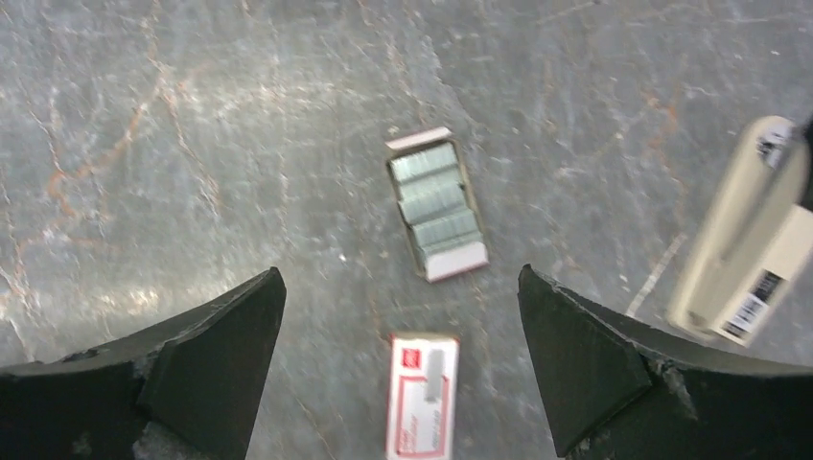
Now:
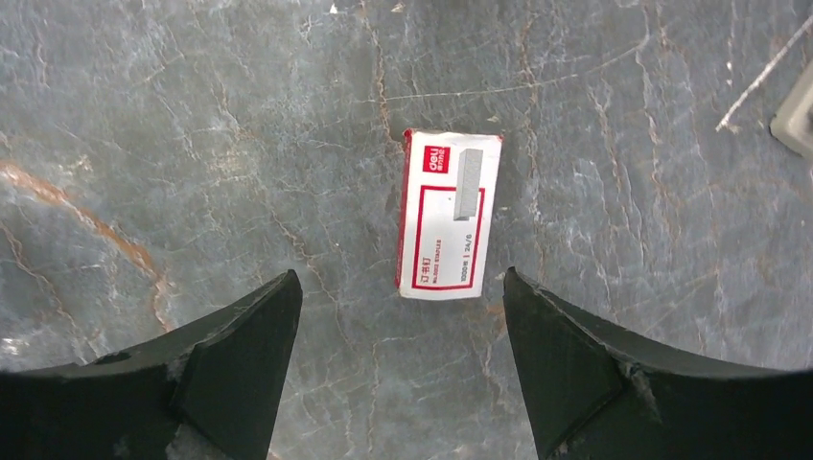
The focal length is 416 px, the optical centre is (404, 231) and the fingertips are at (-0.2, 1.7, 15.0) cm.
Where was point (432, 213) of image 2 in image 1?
[409, 397]
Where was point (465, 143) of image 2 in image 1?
[430, 345]
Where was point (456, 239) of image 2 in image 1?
[428, 416]
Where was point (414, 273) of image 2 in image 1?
[397, 443]
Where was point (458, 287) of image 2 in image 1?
[432, 453]
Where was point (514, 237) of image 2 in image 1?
[476, 408]
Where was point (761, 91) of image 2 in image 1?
[653, 294]
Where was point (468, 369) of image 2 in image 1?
out of view
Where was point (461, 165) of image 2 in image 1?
[428, 361]
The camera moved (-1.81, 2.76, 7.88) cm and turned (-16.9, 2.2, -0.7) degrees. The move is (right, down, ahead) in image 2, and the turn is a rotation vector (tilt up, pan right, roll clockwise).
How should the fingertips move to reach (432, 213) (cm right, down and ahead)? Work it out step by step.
Same point in image 1: (409, 397)
Lens distortion: small
With the camera's turn undone = (409, 397) rotated by (16.9, -2.2, 0.7) degrees = (392, 266)
Shift in y = 266 − 213 = 53 px
Pixels from centre = 266 − 231 = 35 px
Depth = (focal length × move down − pixels from centre × move ahead) / shift = (416 × 2.76 − 35 × 7.88) / 53 = (1148.16 − 275.8) / 53 = 872.36 / 53 = 16.5 cm
Right of the camera = (x − centre x) × depth / focal length = (432 − 404) × 16.5 / 416 = 1.1 cm
Down from the camera = (y − centre y) × depth / focal length = (213 − 231) × 16.5 / 416 = -0.7 cm
Offset = (right, down, depth) − fingertips = (1.1, -0.7, 16.5) − (-0.2, 1.7, 15.0) = (1.3, -2.4, 1.5) cm
Is that point where the fingertips would close? no
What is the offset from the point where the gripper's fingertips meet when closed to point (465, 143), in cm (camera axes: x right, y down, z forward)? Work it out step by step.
Same point in image 1: (430, 345)
Lens distortion: small
With the camera's turn undone = (430, 345) rotated by (16.9, -2.2, 0.7) degrees = (413, 220)
Shift in y = 220 − 143 = 77 px
Pixels from centre = 220 − 231 = -11 px
Depth = (focal length × move down − pixels from centre × move ahead) / shift = (416 × 2.76 − (-11) × 7.88) / 77 = (1148.16 − (-86.68)) / 77 = 1234.84 / 77 = 16.0 cm
Right of the camera = (x − centre x) × depth / focal length = (465 − 404) × 16.0 / 416 = 2.3 cm
Down from the camera = (y − centre y) × depth / focal length = (143 − 231) × 16.0 / 416 = -3.4 cm
Offset = (right, down, depth) − fingertips = (2.3, -3.4, 16.0) − (-0.2, 1.7, 15.0) = (2.5, -5.1, 1.0) cm
Is that point where the fingertips would close? no
